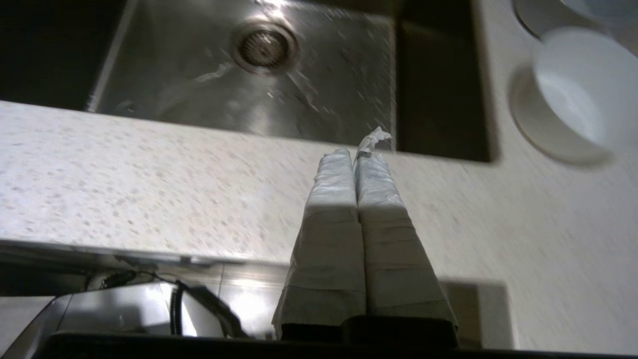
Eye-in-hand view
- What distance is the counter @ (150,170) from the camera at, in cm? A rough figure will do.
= 24
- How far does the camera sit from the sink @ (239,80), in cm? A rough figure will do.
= 54
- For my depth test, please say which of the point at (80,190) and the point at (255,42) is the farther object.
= point at (255,42)
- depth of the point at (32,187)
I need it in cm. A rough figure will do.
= 23
